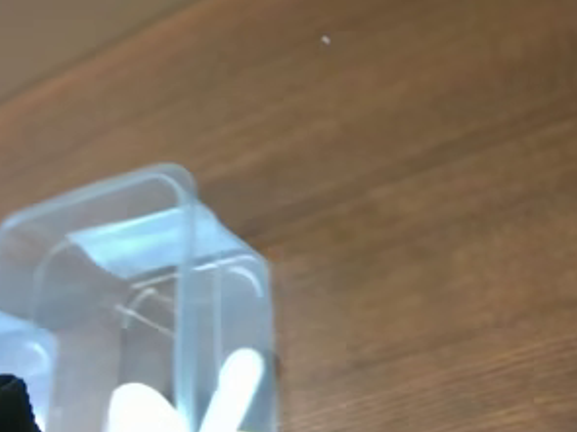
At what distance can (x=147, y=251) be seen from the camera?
390 mm

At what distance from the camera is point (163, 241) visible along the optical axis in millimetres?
383

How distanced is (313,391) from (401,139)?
0.153m

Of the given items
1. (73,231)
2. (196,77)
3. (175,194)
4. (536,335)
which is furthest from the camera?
(196,77)

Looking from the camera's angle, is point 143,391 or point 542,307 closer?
point 542,307

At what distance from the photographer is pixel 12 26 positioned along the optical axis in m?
0.516

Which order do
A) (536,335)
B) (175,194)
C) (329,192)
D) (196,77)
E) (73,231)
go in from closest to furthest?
(536,335) < (175,194) < (73,231) < (329,192) < (196,77)

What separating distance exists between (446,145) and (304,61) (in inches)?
5.13

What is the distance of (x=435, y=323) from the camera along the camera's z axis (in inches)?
12.79

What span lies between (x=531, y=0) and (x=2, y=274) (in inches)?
13.50

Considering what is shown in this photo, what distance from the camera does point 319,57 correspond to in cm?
43.3

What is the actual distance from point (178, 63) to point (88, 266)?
18.4cm

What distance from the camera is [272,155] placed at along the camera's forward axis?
418 mm

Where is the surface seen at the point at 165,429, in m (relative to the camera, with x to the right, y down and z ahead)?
(-0.067, 0.117, 0.363)

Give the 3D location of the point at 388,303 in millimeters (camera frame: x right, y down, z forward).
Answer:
(54, 47, 341)

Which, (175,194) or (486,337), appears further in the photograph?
(175,194)

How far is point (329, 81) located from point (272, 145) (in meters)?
0.058

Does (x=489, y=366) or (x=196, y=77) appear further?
(x=196, y=77)

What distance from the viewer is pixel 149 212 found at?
1.155 ft

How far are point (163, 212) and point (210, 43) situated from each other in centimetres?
19.0

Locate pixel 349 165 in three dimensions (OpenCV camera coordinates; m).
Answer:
(0.038, -0.031, 0.388)

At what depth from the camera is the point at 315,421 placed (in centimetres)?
33.5

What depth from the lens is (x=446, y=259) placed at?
33.5 cm
